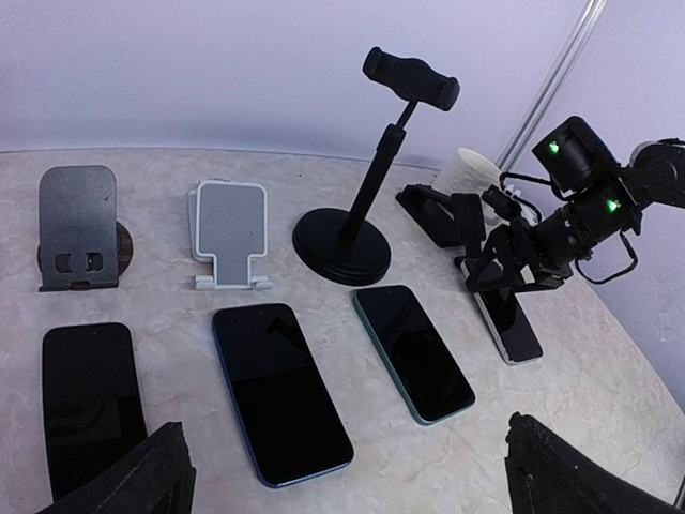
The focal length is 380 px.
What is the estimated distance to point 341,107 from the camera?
56.0 centimetres

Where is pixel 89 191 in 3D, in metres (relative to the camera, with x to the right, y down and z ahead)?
(-0.202, -0.053, 0.250)

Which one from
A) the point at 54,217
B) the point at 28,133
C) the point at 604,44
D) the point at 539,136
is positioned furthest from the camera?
the point at 539,136

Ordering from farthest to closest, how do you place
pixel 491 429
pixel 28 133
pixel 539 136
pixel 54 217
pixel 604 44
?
pixel 539 136
pixel 604 44
pixel 28 133
pixel 491 429
pixel 54 217

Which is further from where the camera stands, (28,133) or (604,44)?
(604,44)

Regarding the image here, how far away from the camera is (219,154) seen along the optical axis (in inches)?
18.89

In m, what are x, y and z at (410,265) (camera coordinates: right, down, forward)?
(0.080, 0.009, 0.449)

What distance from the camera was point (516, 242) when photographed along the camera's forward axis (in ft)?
1.248

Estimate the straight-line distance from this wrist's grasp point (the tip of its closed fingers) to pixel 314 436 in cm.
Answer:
17.0

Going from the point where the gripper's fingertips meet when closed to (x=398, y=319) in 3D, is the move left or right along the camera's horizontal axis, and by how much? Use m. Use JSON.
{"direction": "right", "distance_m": 0.052}

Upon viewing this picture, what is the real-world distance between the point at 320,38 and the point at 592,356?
59.1 cm

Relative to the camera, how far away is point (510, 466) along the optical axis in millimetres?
90

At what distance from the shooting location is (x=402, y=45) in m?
0.518

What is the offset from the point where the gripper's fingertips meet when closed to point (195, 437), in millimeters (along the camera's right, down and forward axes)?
(-100, 69, 126)

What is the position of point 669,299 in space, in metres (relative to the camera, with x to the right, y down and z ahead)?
(0.618, 0.079, 0.527)

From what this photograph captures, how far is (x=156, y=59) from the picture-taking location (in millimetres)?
387

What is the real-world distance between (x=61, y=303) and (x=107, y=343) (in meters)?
0.063

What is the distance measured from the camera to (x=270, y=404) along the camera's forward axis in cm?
25.3

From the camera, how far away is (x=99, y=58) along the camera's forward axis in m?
0.347

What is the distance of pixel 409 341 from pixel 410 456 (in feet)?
0.367

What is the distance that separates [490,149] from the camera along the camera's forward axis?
0.789 m

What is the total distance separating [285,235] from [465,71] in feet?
1.506

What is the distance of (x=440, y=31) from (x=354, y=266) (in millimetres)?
422

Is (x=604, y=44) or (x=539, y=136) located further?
(x=539, y=136)

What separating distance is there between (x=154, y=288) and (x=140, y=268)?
0.027 m

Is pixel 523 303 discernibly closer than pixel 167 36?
No

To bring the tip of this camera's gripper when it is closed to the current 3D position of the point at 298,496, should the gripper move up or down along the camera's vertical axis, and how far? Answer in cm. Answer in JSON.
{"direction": "down", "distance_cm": 10.7}
